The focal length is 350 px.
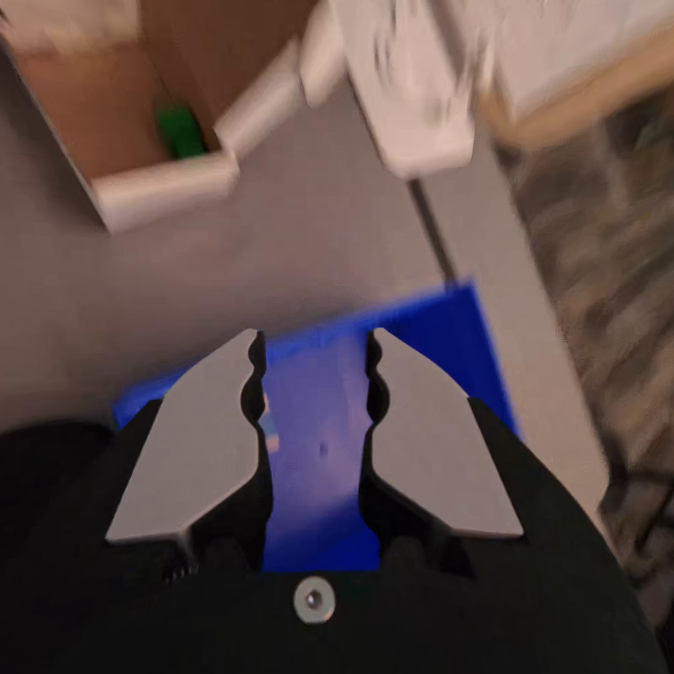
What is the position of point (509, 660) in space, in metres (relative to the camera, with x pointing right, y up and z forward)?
(0.021, -0.041, 0.044)

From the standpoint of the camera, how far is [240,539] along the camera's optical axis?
7.0cm

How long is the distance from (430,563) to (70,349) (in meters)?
0.29

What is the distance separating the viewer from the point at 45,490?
21.7cm

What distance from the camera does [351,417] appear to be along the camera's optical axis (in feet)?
1.17

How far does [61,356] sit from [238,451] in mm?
250

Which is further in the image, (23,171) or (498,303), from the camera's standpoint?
(498,303)

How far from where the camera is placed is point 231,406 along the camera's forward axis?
0.09 meters

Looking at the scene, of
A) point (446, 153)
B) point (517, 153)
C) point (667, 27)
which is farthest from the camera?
point (517, 153)

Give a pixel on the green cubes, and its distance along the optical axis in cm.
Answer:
(178,132), 28.6 cm

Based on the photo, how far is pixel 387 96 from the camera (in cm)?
43.3

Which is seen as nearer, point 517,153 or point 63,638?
point 63,638

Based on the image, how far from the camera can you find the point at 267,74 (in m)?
0.24

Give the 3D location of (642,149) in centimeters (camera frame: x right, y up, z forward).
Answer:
(199.4, 121.5, 250.6)

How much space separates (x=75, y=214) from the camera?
26.6cm

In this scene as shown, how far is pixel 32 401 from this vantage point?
0.24 m

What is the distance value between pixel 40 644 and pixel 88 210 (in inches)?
12.09

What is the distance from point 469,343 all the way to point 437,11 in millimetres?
453

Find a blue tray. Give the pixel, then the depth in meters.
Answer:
[445,342], 0.352 meters
